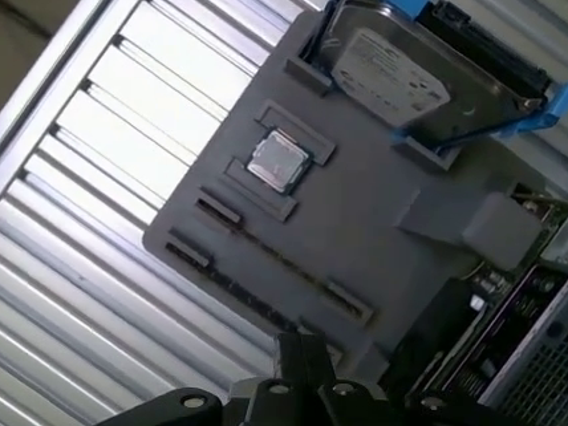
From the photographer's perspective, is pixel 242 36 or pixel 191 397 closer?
pixel 191 397

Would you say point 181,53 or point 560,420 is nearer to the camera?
point 560,420

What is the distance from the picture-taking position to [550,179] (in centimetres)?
38.9

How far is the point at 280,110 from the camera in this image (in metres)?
0.357

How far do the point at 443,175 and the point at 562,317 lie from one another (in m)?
0.118

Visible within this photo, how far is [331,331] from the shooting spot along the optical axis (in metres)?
0.377

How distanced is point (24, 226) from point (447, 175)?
30.6 centimetres

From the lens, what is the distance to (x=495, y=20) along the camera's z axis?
380 millimetres

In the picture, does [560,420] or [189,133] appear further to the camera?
[189,133]

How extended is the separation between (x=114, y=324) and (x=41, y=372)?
6.4 cm

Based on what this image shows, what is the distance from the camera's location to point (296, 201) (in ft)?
1.215

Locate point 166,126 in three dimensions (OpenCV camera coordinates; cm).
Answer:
(-8.4, -6.2, 37.0)

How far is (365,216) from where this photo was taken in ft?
1.229

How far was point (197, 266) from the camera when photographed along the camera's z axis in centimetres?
35.0

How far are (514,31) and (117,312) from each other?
1.159 feet

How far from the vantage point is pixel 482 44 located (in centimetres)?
22.4

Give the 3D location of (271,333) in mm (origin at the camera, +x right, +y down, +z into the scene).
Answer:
(-9, 85, 375)

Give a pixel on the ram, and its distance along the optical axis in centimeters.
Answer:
(285, 264), 37.1 centimeters
